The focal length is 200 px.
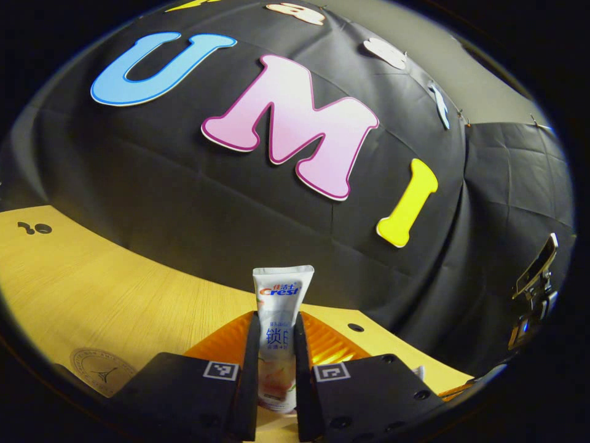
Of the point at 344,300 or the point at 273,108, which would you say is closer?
the point at 273,108

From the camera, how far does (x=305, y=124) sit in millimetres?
382

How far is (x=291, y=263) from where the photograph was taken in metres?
0.46

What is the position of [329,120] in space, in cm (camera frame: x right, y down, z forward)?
(8.3, -26.4, 39.9)

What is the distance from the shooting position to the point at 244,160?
1.179 feet

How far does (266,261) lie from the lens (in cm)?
44.5

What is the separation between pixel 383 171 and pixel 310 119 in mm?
244

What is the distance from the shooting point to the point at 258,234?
0.42 m

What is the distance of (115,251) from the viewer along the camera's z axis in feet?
1.00

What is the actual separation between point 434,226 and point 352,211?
1.338 ft

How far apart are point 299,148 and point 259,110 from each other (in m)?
0.13

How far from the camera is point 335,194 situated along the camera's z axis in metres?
0.44

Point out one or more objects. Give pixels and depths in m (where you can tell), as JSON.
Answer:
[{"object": "desk", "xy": [120, 288], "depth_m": 0.217}, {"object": "coaster", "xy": [102, 372]}, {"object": "dark keyhole-shaped cutout", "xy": [38, 227]}]

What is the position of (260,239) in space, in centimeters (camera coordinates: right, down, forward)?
(-7.5, 4.5, 42.1)

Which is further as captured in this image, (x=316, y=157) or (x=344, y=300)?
(x=344, y=300)

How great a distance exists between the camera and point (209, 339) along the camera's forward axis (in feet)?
0.28

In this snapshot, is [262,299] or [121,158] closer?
[262,299]

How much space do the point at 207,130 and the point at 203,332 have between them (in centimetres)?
40.8
